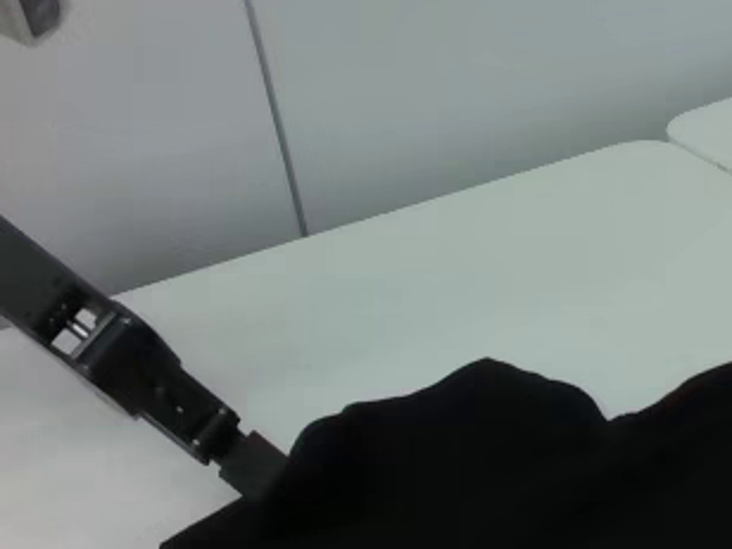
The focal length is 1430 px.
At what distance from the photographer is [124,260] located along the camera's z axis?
0.786 m

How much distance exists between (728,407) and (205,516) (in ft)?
0.661

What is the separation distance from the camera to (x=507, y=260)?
27.39 inches

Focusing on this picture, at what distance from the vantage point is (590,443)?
1.757 ft

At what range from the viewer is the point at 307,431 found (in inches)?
22.45

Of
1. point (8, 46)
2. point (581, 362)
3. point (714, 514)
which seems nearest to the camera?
point (714, 514)

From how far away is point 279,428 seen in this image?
600 millimetres

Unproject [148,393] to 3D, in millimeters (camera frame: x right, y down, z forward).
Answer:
(-74, 41, 508)

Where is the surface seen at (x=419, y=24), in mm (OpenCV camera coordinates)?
(29, -135, 776)

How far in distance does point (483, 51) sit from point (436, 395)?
271 mm

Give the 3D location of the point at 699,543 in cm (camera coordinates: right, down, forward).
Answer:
(10.9, 8.8, 46.5)

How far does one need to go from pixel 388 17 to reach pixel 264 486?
0.324 metres

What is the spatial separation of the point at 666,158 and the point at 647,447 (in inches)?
11.22

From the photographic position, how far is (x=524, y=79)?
2.645ft

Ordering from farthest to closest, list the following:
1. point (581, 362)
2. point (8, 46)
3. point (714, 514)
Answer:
1. point (8, 46)
2. point (581, 362)
3. point (714, 514)

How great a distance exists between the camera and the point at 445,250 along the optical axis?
0.722 meters

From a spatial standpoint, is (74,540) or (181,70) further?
(181,70)

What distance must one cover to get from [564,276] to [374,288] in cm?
9.4

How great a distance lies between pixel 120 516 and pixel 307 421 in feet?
0.268

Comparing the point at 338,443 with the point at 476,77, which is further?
the point at 476,77

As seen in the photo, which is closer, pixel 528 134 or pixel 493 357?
pixel 493 357

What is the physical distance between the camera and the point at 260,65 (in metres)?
0.763

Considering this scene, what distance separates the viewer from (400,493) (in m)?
0.526
